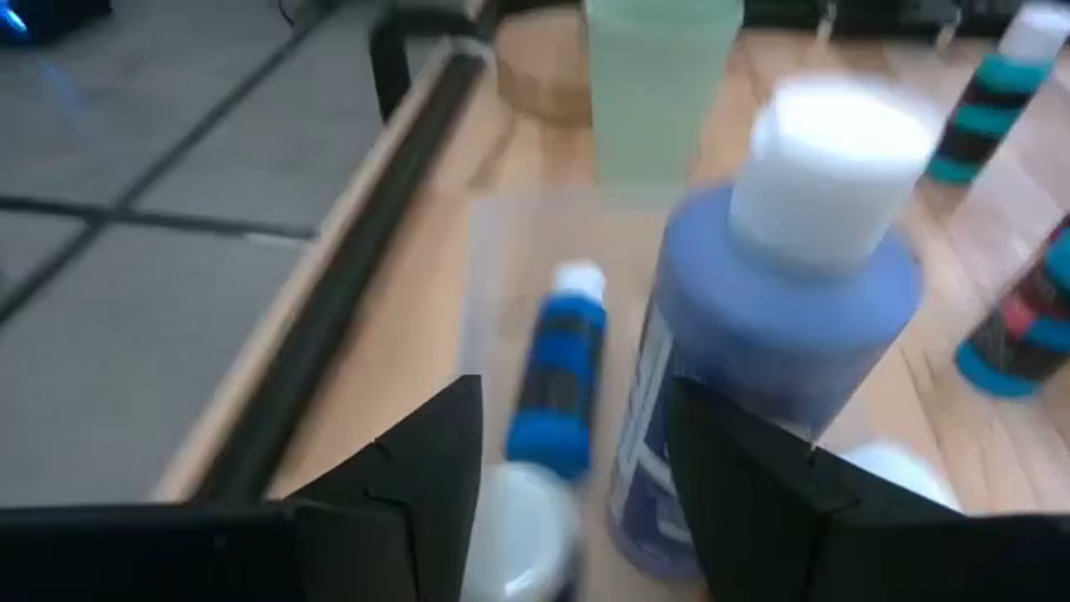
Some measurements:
Before I do anything, I need to know how wide the small blue bottle near column 560, row 377 is. No need to be exact.
Answer: about 3 cm
What's the distance between the tall blue bottle near column 786, row 335 and the small blue bottle near column 560, row 377? No need to be exact.
Answer: about 13 cm
Depth-wise, the small blue bottle near column 560, row 377 or the tall blue bottle near column 786, row 335: which comes first?
Answer: the tall blue bottle
